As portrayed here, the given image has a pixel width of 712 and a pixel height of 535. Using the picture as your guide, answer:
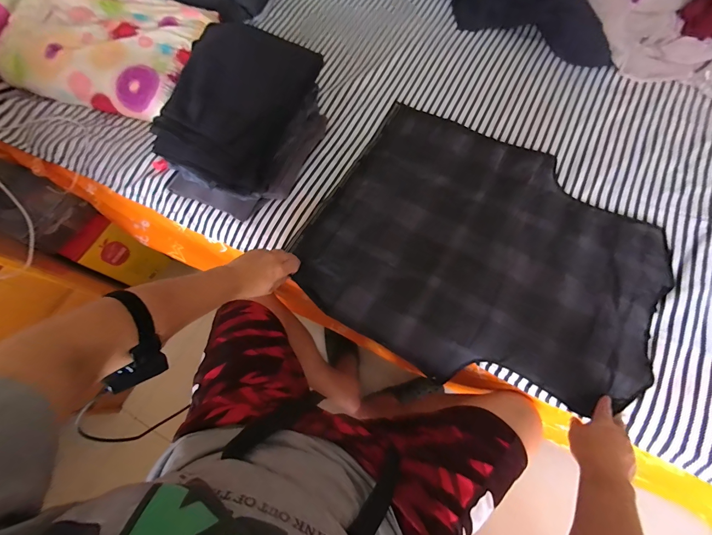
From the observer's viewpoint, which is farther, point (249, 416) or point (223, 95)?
point (223, 95)

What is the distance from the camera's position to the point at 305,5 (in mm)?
1009

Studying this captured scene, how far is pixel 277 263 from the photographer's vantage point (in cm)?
56.5

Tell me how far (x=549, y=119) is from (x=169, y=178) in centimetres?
94.6

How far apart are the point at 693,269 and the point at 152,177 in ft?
3.856

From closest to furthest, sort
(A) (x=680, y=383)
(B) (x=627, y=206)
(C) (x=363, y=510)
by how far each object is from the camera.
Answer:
(C) (x=363, y=510)
(A) (x=680, y=383)
(B) (x=627, y=206)

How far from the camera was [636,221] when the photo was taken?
671 mm

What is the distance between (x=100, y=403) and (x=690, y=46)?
5.919ft

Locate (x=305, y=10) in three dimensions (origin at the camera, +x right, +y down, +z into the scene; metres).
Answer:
(-0.160, -0.822, 1.001)

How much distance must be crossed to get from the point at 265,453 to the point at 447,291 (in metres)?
0.415

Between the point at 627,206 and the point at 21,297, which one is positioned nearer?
the point at 21,297

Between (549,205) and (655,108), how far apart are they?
0.421 metres

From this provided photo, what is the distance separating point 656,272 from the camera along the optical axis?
2.006 feet

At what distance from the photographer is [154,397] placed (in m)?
1.010

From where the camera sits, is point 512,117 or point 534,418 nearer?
point 534,418

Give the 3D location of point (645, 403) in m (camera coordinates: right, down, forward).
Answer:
(0.502, 0.236, 0.543)

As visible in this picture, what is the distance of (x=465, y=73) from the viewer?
0.868 m

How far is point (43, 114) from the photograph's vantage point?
779 millimetres

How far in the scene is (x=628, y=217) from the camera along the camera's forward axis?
2.217 ft

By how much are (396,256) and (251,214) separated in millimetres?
338

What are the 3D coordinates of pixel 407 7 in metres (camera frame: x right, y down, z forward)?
(0.163, -0.827, 0.995)

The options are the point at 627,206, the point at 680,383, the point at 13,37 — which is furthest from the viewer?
the point at 13,37

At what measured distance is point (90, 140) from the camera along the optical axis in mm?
784
